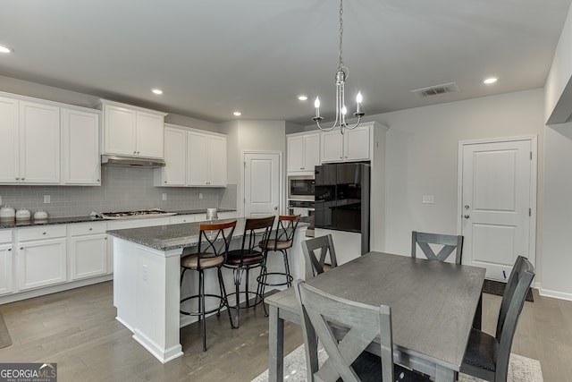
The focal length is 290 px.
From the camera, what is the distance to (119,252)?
2.77 m

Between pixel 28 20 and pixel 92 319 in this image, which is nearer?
pixel 28 20

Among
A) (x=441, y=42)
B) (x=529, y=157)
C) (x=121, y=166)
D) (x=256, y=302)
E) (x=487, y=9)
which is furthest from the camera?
(x=121, y=166)

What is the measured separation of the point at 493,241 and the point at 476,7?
322cm

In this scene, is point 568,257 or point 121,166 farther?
point 121,166

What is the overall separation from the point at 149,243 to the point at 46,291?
2435 millimetres

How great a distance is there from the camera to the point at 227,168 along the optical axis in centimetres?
577

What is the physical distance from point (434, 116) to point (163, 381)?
4.70m

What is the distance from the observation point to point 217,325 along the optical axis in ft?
9.12

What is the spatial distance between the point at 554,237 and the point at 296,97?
146 inches

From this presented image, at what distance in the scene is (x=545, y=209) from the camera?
11.7 feet

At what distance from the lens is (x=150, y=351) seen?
91.6 inches

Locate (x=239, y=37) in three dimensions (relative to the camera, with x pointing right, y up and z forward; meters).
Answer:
(-0.40, 1.35, 2.55)

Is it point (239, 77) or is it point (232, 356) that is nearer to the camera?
point (232, 356)

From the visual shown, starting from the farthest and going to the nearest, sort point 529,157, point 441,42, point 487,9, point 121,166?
1. point 121,166
2. point 529,157
3. point 441,42
4. point 487,9

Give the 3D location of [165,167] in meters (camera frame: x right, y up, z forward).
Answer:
(-2.01, 0.39, 4.88)

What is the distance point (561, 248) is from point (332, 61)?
351 cm

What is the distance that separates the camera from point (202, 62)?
3061mm

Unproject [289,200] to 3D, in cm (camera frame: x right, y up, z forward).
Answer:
(6, -19, 559)

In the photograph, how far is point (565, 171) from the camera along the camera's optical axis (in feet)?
11.4

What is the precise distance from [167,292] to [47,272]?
90.0 inches

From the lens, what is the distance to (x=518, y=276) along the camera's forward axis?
65.8 inches

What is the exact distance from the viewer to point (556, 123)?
137 inches
